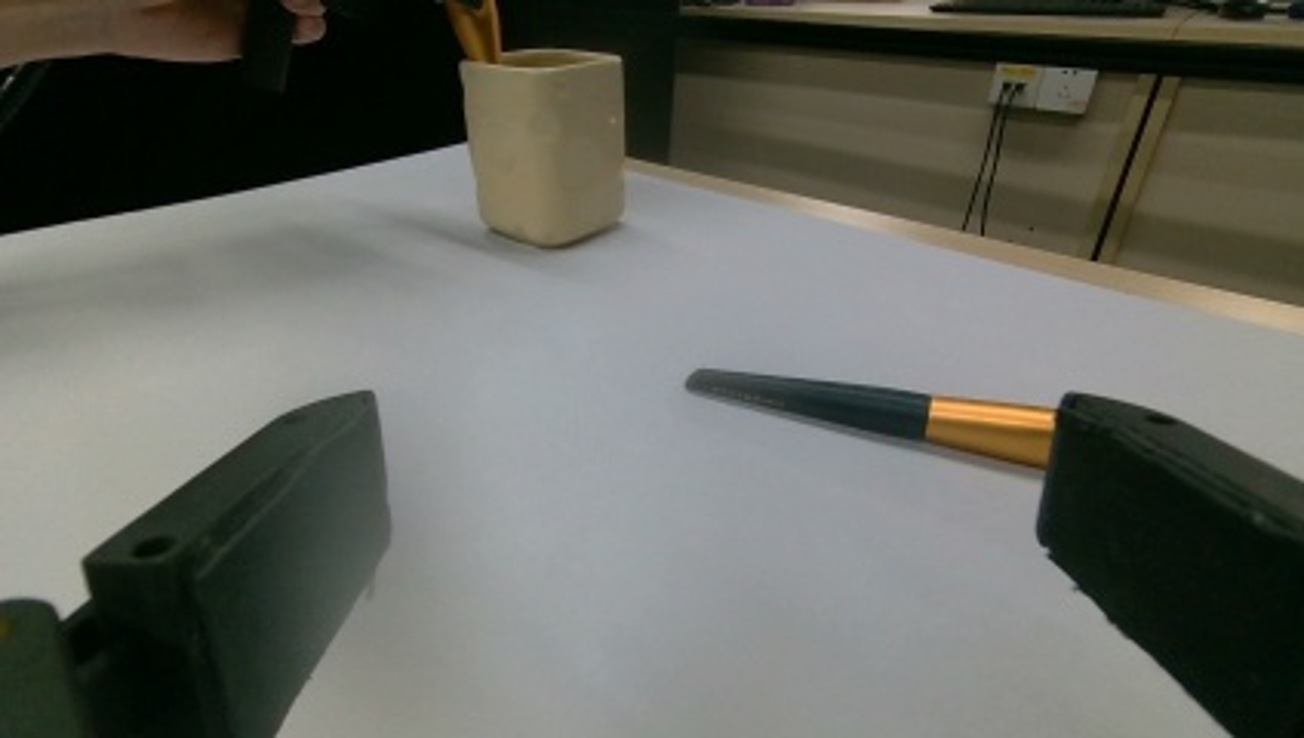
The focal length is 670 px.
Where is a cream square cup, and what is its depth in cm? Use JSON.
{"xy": [545, 99], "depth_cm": 37.9}
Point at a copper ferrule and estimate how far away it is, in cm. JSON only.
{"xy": [994, 428], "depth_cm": 24.2}
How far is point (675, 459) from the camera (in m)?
0.249
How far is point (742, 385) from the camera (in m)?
0.280
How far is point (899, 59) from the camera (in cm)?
136.3
